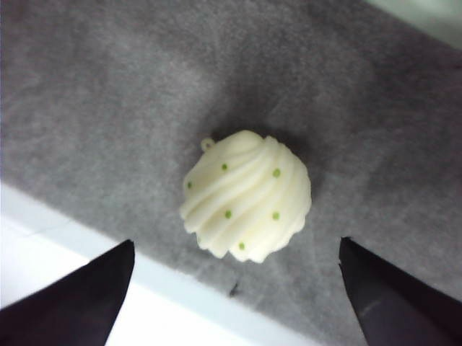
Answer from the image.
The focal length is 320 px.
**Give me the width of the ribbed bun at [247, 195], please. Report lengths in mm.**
approximately 55 millimetres

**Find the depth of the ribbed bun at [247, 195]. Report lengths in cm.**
approximately 13 centimetres

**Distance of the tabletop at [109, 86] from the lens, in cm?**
approximately 15 centimetres

